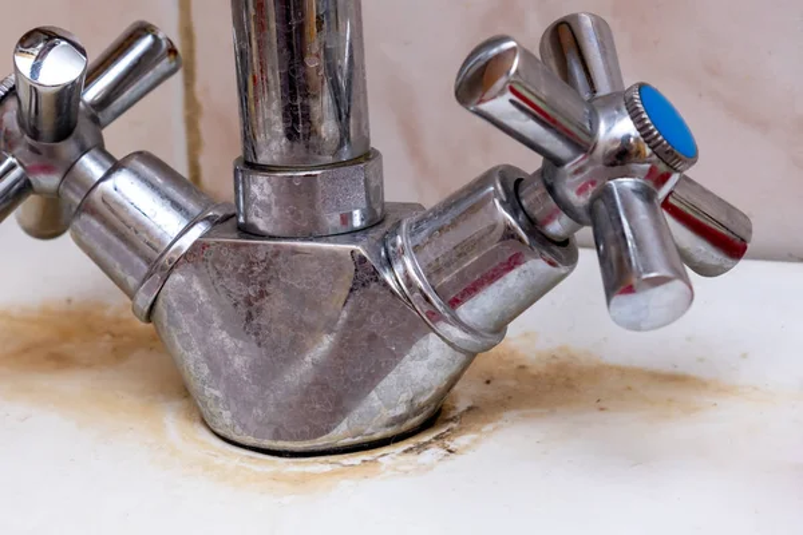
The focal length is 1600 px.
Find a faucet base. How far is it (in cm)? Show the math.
Position in the image: (304, 341)
Edges: (157, 298), (451, 384)
Apparent size = √((451 − 157)² + (384 − 298)²) = 306 px
Physical size ≈ 5.8 cm
Depth = focal length × physical size / apparent size = 1600 × 5.8 / 306 = 30.3 cm
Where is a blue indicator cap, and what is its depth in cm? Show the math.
Position in the image: (668, 122)
Edges: (641, 86), (695, 157)
Apparent size = √((695 − 641)² + (157 − 86)²) = 89 px
Physical size ≈ 1.5 cm
Depth = focal length × physical size / apparent size = 1600 × 1.5 / 89 = 27.0 cm
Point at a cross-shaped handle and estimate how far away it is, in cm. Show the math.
Position in the image: (608, 163)
Edges: (509, 38), (691, 300)
Apparent size = √((691 − 509)² + (300 − 38)²) = 319 px
Physical size ≈ 5.5 cm
Depth = focal length × physical size / apparent size = 1600 × 5.5 / 319 = 27.6 cm
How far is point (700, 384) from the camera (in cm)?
32.6
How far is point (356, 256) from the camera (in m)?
0.293
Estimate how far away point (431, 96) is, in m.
0.383
